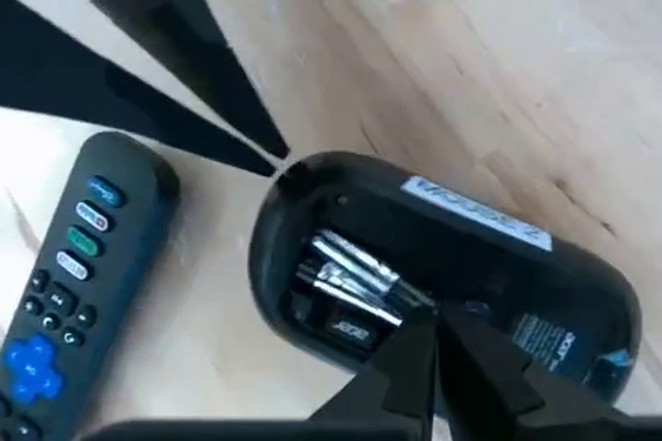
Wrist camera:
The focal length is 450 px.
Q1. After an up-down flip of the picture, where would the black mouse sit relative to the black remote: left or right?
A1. right

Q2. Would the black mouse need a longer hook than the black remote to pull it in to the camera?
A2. no

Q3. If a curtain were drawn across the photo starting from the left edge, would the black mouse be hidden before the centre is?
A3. no

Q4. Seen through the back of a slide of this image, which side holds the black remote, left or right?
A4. right

